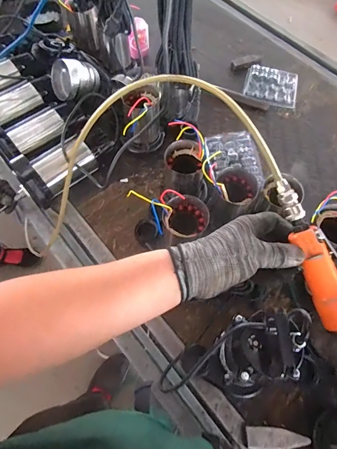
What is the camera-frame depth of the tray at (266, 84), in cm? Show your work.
Edge pixels: (244, 80), (296, 92)
True size across the view ≈ 17.6 cm
Apparent size = √((296 − 244)² + (92 − 80)²) = 53 px
Focal length ≈ 330 px
Distance from the camera = focal length × true size / apparent size = 330 × 17.6 / 53 = 109.6 cm
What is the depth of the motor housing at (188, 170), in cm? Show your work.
Edge pixels: (182, 139), (190, 195)
True size across the view ≈ 13.8 cm
Apparent size = √((190 − 182)² + (195 − 139)²) = 57 px
Distance from the camera = focal length × true size / apparent size = 330 × 13.8 / 57 = 79.9 cm
